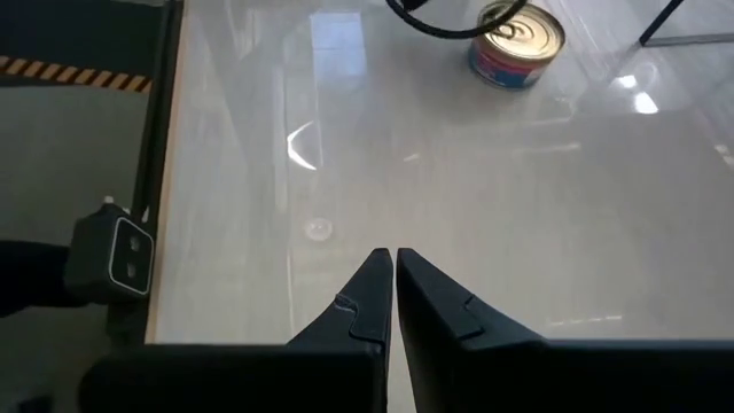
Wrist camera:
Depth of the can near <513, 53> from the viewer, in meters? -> 0.355m.
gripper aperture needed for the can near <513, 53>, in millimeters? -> 63mm.
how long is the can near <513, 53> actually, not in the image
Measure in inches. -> 3.7in.
